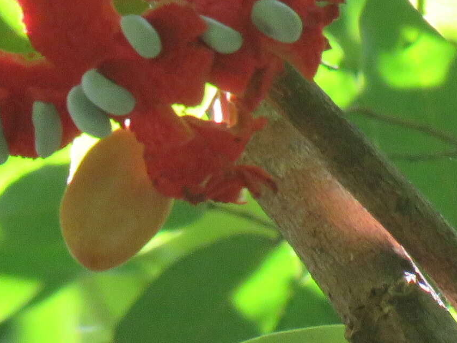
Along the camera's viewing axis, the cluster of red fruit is 309 millimeters out.
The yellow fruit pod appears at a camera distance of 338 millimeters.
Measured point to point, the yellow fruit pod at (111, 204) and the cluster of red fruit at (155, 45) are 43 millimeters apart.
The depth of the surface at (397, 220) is 328 millimeters.
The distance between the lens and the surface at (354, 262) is 332 millimeters.
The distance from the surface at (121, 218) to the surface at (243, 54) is 43 millimeters.
